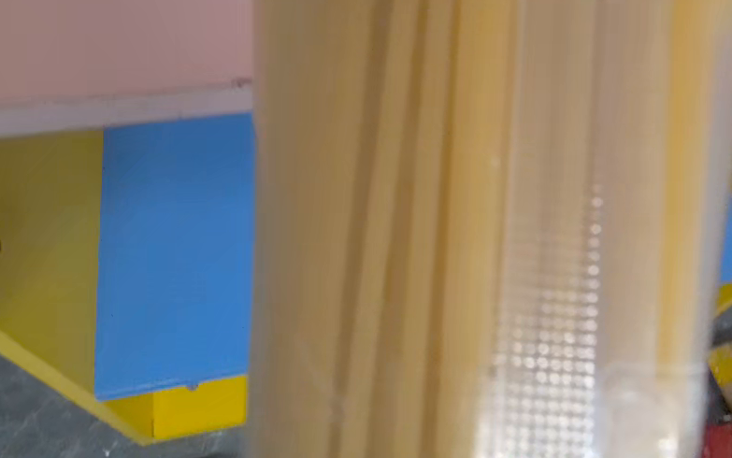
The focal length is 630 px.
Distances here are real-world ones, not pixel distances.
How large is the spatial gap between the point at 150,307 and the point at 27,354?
0.104 meters

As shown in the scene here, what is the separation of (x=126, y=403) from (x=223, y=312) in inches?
4.27

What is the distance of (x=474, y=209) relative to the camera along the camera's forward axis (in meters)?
0.052

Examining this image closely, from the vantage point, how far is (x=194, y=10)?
0.206 metres

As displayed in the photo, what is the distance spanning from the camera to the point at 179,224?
0.468 metres

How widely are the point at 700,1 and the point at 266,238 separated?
45 mm

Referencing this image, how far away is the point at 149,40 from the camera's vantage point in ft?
0.660

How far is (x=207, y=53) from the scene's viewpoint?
199 millimetres

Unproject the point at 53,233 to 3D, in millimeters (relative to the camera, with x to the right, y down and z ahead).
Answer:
(-175, 1, 388)

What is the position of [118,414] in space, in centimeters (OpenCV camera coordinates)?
(-16.7, 11.9, 46.5)

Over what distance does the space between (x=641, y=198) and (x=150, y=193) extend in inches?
18.18

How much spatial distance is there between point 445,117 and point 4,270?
1.062 ft

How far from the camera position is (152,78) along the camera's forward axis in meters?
0.195

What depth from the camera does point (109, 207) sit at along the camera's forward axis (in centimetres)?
47.4

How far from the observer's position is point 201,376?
42.5cm

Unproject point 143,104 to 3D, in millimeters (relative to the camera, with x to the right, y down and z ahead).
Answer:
(-64, -35, 195)

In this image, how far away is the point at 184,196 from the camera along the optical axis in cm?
47.8
